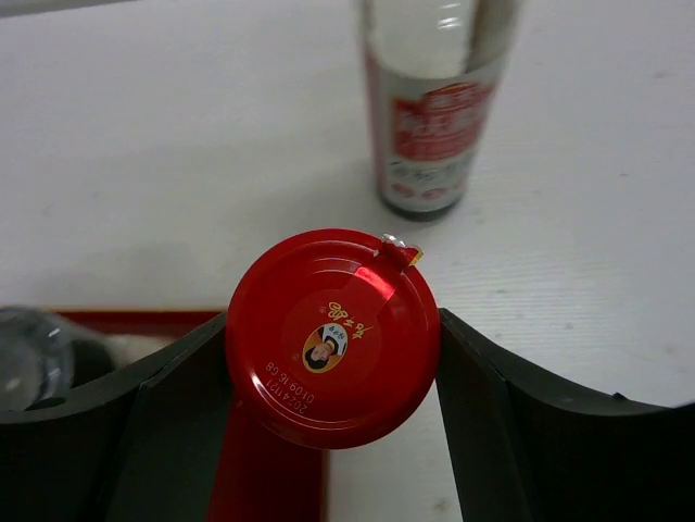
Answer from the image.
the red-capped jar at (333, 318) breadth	0.06 meters
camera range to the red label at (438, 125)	0.19 meters
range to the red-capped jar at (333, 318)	0.12 meters
